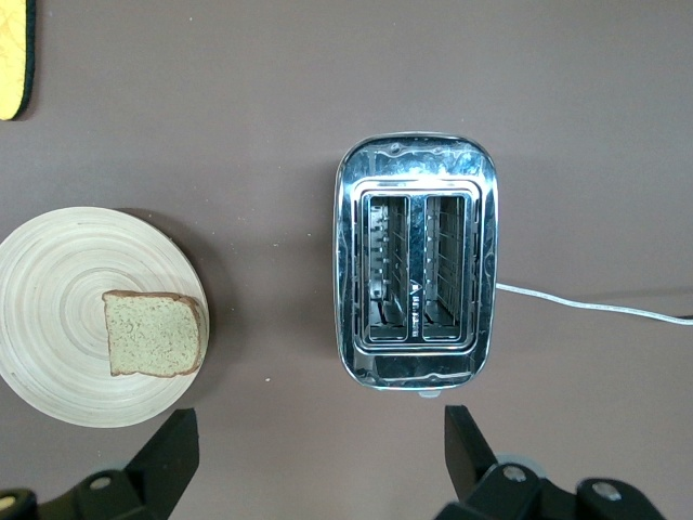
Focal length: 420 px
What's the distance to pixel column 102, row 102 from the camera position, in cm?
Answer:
Roughly 54.6 centimetres from the viewpoint.
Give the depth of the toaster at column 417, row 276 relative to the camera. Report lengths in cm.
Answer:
I'd estimate 39.9 centimetres.
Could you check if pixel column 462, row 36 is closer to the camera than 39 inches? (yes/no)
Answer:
yes
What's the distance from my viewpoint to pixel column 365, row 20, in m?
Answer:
0.532 metres, roughly.
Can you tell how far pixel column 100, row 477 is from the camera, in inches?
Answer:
Approximately 4.1 inches.
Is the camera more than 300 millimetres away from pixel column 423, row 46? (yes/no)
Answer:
yes
